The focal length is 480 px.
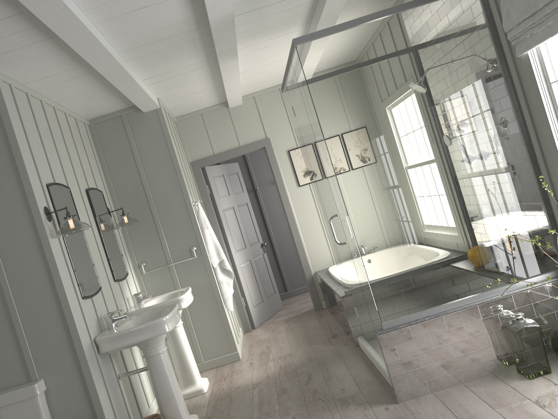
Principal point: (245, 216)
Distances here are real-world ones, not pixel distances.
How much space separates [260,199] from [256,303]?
5.70ft

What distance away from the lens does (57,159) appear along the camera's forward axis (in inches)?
148

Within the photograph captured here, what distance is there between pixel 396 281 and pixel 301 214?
9.59 feet

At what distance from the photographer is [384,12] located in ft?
9.78

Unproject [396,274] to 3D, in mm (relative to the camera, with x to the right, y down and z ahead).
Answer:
(951, 361, 3022)

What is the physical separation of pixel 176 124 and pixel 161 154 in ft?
3.70

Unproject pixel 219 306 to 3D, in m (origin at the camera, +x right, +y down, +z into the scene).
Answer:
(-0.26, 0.91, 4.90)

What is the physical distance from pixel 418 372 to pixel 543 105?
173 centimetres

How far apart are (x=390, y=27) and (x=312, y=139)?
877 millimetres

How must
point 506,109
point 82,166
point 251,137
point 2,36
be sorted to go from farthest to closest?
point 251,137, point 82,166, point 506,109, point 2,36

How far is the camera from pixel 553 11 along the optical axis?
2.37 meters

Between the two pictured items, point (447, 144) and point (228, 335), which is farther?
point (228, 335)

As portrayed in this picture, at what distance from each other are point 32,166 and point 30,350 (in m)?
1.22

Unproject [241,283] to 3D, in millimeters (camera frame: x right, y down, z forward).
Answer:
(-46, 821, 5964)

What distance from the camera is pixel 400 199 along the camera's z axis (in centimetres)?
301

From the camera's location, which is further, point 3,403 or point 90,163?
point 90,163

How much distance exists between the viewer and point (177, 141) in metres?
5.42

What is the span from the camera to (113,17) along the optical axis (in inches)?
114

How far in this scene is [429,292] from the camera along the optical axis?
302 centimetres

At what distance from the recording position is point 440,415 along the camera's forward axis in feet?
8.92

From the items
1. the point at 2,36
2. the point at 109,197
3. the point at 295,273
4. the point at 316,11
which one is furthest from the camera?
the point at 295,273

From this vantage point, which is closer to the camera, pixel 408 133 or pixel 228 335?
pixel 408 133

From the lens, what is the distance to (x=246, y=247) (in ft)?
20.6
